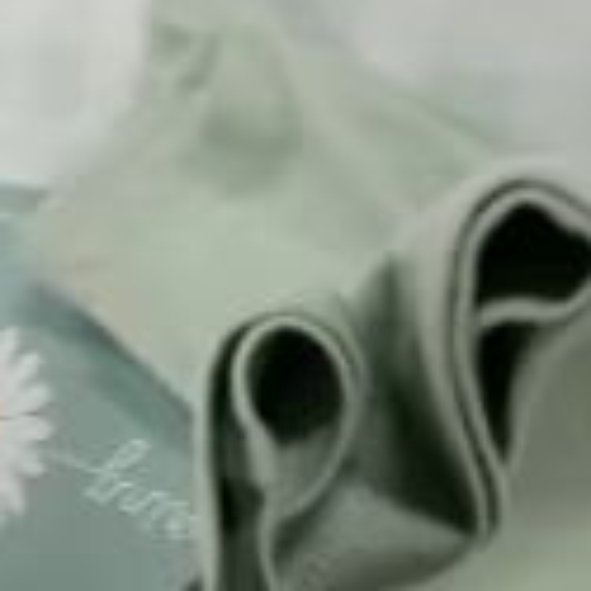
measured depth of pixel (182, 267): 51.6 cm
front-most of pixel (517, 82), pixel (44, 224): pixel (517, 82)
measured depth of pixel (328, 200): 48.1 cm
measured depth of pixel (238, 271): 49.9 cm
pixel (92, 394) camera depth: 55.0 cm
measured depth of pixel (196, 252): 51.4 cm
